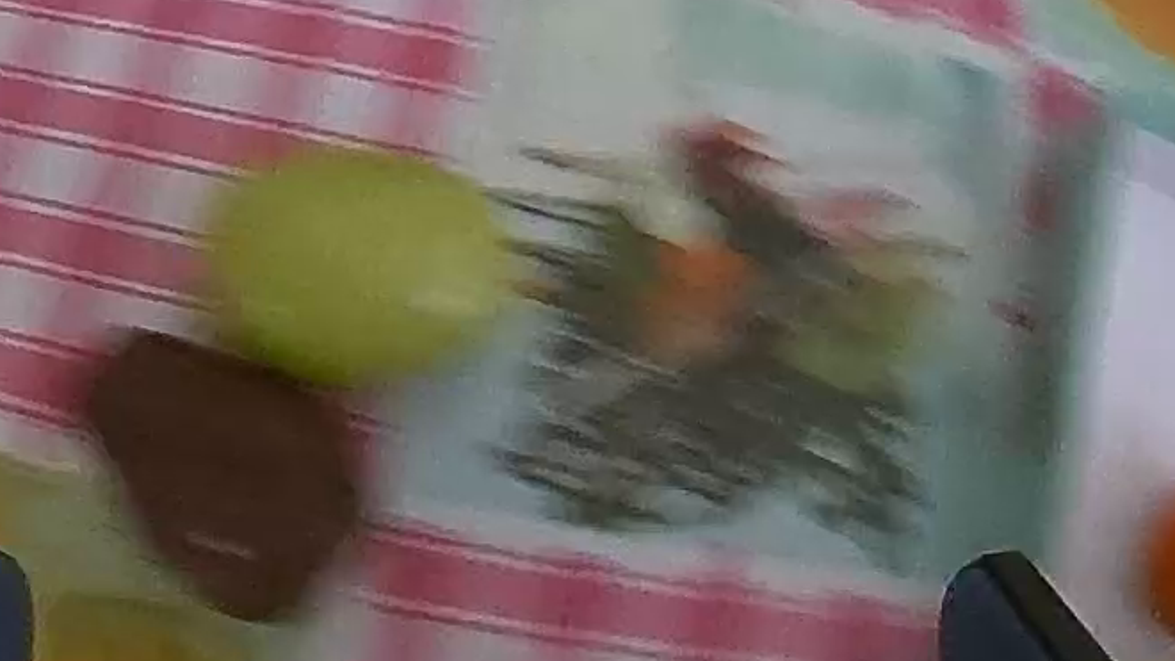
The green fruit at (353, 268) doesn't move. Which direction in the frame, up or down, does the dark brown fruit at (235, 460) have to travel to reach it?
Up

Does the dark brown fruit at (235, 460) measure under 6 centimeters across? Answer yes or no.
Yes

For horizontal centring in the photo, must the green fruit at (353, 268) travel left or right?
Right

Considering the gripper fingers open to 2.6 centimeters, is the green fruit at (353, 268) too wide to fit between them? Answer yes or no.
Yes

